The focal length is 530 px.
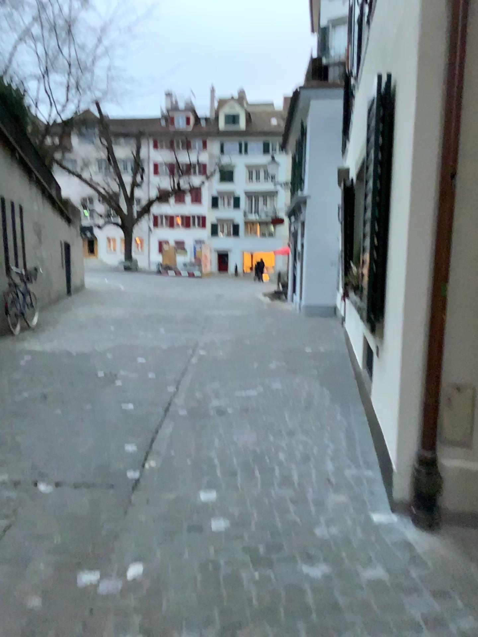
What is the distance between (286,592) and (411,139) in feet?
6.68

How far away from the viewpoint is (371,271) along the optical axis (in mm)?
3227

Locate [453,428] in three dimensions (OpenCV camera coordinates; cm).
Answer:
(101, 55, 248)

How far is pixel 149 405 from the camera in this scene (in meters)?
4.30

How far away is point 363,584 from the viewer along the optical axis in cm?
206

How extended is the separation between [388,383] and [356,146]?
62.0 inches

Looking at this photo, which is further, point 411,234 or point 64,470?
point 64,470

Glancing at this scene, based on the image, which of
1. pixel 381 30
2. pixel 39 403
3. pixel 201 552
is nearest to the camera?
pixel 201 552

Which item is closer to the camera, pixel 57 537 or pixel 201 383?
pixel 57 537

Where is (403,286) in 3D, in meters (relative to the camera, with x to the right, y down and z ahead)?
(0.82, -0.13, 2.61)

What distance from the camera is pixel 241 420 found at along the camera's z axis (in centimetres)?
404

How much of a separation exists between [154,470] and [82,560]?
3.18 feet

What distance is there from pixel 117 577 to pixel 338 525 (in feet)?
3.39

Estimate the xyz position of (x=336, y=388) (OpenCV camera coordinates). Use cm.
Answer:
(84, 66, 453)

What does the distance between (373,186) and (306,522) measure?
195 cm

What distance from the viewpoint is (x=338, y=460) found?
3.34 m

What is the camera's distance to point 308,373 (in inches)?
189

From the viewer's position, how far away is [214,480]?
120 inches

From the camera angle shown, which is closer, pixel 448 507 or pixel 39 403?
pixel 448 507

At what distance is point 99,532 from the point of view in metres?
2.50

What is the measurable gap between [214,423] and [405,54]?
2733 mm

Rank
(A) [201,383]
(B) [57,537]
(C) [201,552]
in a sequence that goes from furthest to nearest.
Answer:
(A) [201,383], (B) [57,537], (C) [201,552]

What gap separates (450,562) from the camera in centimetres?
220
